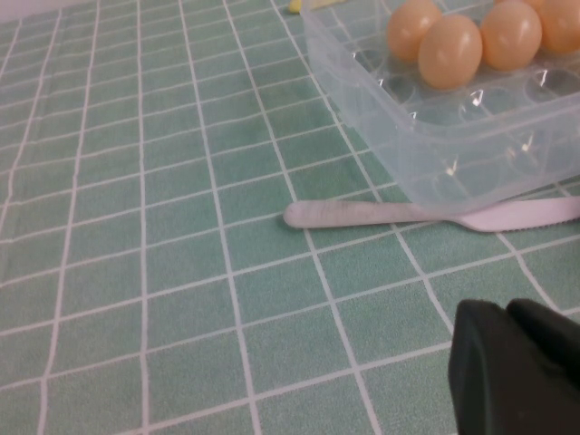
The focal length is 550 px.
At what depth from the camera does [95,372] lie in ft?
0.90

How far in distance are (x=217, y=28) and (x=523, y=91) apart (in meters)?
0.32

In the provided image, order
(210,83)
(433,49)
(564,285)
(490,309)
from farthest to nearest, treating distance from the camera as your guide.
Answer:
1. (210,83)
2. (433,49)
3. (564,285)
4. (490,309)

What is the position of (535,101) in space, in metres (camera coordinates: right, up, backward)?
(0.162, 0.082, -0.371)

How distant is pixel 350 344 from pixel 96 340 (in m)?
0.13

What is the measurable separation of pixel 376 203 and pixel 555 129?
0.10 metres

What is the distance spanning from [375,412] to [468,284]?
82 mm

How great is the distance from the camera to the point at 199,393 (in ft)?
0.83

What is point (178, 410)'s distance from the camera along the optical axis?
25.0 cm

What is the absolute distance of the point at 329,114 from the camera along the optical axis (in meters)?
0.41

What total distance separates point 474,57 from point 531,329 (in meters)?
0.33

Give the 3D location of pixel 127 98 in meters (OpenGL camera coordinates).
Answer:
(-0.144, 0.110, -0.485)

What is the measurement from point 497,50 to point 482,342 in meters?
0.34

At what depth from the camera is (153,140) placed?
424 mm

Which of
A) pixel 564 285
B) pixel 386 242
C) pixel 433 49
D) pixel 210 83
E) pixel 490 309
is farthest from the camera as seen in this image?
pixel 210 83

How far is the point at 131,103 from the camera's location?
47.5cm

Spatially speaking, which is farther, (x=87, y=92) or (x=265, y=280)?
(x=87, y=92)

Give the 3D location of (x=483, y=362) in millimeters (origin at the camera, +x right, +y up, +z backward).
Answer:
(32, -23, -92)

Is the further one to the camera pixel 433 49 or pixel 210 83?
pixel 210 83

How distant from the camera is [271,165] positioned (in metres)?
0.37

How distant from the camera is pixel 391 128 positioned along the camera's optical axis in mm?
284

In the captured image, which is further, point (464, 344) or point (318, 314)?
point (318, 314)

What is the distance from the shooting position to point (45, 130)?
1.530 ft
